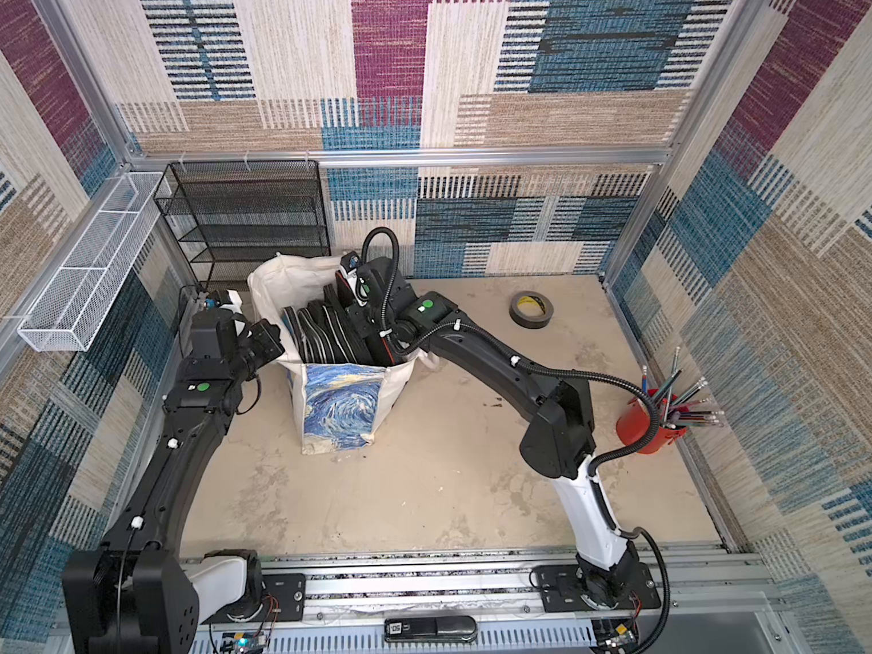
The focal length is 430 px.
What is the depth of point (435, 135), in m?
0.940
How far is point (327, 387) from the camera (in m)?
0.766
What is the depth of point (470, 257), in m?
1.218
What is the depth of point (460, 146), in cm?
96.4
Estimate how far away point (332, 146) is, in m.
0.954
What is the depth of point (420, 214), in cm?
110.8
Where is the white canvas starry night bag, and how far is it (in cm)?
(336, 408), 81.6 cm
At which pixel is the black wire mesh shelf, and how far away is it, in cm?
(230, 218), 110.2 cm
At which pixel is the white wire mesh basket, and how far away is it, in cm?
(67, 315), 71.5 cm
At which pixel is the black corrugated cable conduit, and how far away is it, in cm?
(366, 250), 74.4 cm
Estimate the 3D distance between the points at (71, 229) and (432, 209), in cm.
76.6
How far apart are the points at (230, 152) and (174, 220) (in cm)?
26.7
